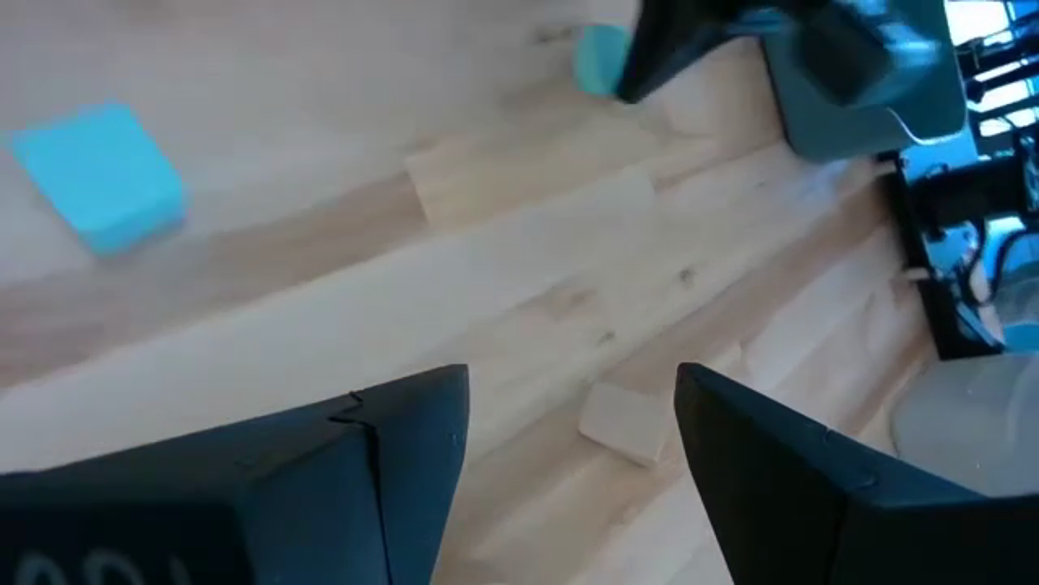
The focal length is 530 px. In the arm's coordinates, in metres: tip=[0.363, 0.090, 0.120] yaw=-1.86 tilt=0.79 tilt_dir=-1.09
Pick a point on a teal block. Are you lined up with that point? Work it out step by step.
Teal block: pixel (94, 163)
Going straight down, the gripper lands at: (371, 388)
Error right in the image ≈ -0.090 m
Error up in the image ≈ 0.061 m
Image right, in the arm's axes = (cos(yaw), sin(yaw)) = (cos(-1.86), sin(-1.86)) = (-0.285, -0.958)
Image up, in the arm's axes = (-sin(yaw), cos(yaw)) = (0.958, -0.285)
Move = error right × image right + error up × image up = -0.090 × (-0.285, -0.958) + 0.061 × (0.958, -0.285) = (0.084, 0.069) m
New position = tip + move = (0.363, 0.090) + (0.084, 0.069) = (0.447, 0.159) m
Distance to move = √(0.084² + 0.069²) = 0.109 m
Lined up (within 0.02 m)? 0.109 ≥ 0.02, so no
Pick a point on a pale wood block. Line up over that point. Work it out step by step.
Pale wood block: pixel (622, 423)
Going straight down, the gripper lands at: (371, 388)
Error right in the image ≈ 0.122 m
Error up in the image ≈ -0.017 m
Image right, in the arm's axes = (cos(yaw), sin(yaw)) = (cos(-1.86), sin(-1.86)) = (-0.285, -0.958)
Image up, in the arm's axes = (-sin(yaw), cos(yaw)) = (0.958, -0.285)
Move = error right × image right + error up × image up = 0.122 × (-0.285, -0.958) + (-0.017) × (0.958, -0.285) = (-0.051, -0.112) m
New position = tip + move = (0.363, 0.090) + (-0.051, -0.112) = (0.312, -0.022) m
Distance to move = √((-0.051)² + (-0.112)²) = 0.123 m
Lined up before the move (within 0.02 m)? 0.123 ≥ 0.02, so no
